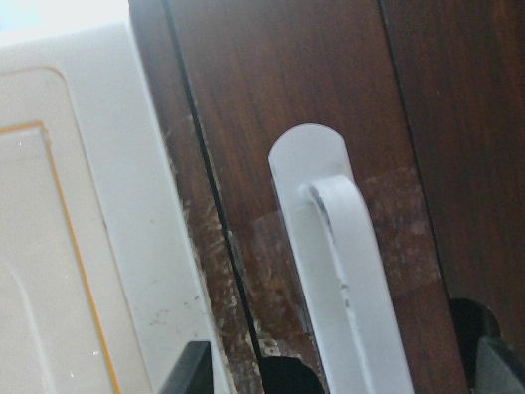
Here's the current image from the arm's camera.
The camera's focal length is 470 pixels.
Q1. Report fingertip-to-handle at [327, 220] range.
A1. 44 mm

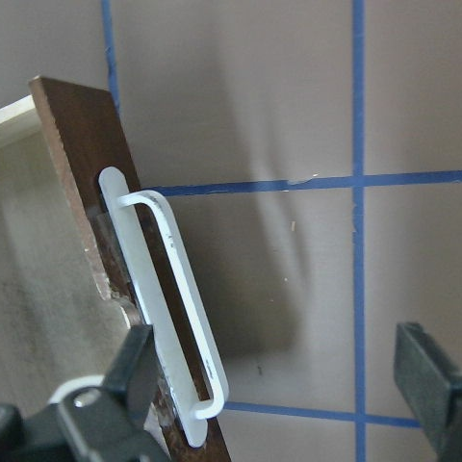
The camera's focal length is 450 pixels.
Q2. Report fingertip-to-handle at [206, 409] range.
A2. 177 mm

